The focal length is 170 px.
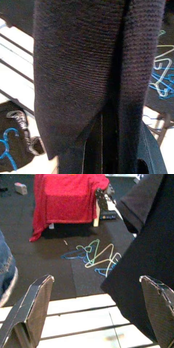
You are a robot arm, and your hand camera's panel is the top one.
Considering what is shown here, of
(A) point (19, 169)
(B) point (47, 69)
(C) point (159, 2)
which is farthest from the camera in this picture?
(A) point (19, 169)

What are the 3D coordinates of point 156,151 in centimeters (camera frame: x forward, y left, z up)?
(7.0, -2.9, -2.6)

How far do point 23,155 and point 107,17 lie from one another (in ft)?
2.636

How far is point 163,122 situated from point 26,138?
2.082 feet

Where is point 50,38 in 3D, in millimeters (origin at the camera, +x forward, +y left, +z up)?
(74, 15, 20)

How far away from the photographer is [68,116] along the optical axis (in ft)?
0.356

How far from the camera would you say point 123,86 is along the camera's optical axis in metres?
0.061

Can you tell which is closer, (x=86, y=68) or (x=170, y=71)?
(x=86, y=68)

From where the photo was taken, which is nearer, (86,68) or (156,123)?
(86,68)

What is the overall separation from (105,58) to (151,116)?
0.863 meters

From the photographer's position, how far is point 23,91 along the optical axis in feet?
2.886

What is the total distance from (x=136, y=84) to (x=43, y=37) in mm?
45

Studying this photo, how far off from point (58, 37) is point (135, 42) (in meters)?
0.031

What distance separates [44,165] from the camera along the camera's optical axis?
0.749 m

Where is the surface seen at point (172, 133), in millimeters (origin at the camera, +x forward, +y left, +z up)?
(847, -429, -234)

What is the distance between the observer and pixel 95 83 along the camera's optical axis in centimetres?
8.1

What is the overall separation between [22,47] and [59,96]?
96.2 centimetres

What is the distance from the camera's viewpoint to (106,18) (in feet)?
0.200

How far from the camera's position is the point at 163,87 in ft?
3.086

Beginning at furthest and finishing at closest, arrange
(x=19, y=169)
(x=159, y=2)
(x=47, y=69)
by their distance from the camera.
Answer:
(x=19, y=169)
(x=47, y=69)
(x=159, y=2)

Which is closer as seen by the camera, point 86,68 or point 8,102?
point 86,68

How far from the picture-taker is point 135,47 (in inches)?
2.33

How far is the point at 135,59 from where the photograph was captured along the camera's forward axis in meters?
0.058
